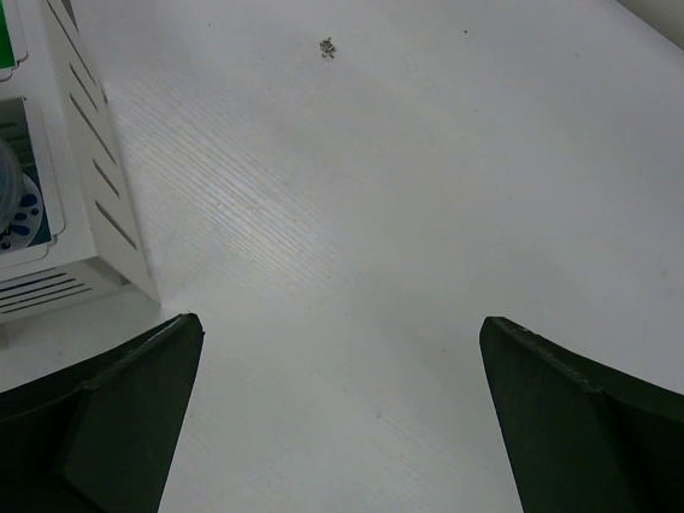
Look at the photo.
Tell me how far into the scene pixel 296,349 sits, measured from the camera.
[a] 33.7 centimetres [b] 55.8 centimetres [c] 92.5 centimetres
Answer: [a]
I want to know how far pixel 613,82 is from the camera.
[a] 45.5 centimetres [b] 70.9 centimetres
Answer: [a]
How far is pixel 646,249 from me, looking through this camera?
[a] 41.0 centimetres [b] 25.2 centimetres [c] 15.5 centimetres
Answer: [a]
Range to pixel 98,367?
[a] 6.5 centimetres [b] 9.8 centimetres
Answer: [b]
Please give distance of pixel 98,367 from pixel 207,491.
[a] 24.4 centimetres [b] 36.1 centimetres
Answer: [a]
